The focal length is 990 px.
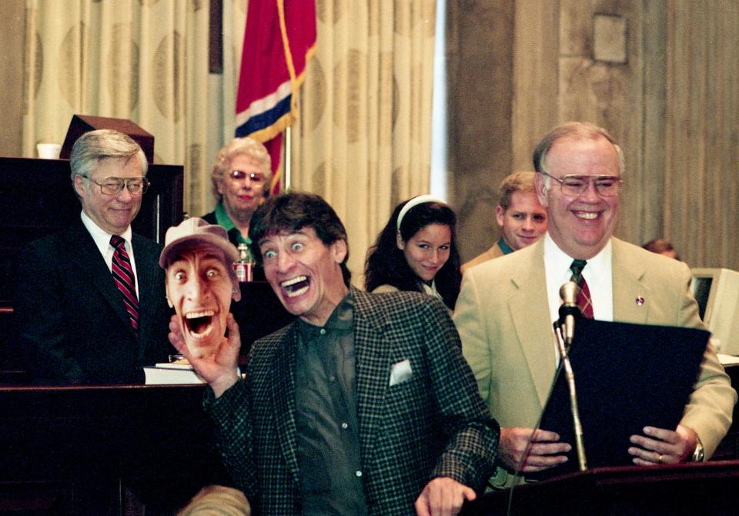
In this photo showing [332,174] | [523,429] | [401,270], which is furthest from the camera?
[332,174]

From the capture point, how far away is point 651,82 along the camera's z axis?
26.9ft

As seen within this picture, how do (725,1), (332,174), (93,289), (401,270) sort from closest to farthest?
(93,289) → (401,270) → (332,174) → (725,1)

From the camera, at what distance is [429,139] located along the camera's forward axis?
24.1 ft

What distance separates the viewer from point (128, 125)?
537 cm

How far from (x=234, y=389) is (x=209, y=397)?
7cm

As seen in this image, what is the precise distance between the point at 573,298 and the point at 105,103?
4.83 metres

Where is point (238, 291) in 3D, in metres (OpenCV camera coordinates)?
(-0.39, 0.10, 2.95)

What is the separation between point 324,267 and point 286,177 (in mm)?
4190

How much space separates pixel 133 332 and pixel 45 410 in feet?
2.36

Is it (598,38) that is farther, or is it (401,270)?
(598,38)

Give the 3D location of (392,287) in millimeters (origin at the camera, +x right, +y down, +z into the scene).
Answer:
(99, 129, 4293)

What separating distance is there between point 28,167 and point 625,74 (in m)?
5.03

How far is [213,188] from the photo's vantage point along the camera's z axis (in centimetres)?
591

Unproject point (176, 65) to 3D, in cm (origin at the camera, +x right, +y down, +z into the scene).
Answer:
(-130, -129, 666)

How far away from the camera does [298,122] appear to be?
7.01 m

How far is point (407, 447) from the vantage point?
8.63ft

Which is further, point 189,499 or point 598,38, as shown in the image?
point 598,38

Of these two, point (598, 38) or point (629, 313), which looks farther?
point (598, 38)

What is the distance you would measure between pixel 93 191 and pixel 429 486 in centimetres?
211

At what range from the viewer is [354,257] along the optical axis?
23.2ft

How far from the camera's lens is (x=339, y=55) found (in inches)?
281

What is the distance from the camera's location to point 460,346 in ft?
9.12
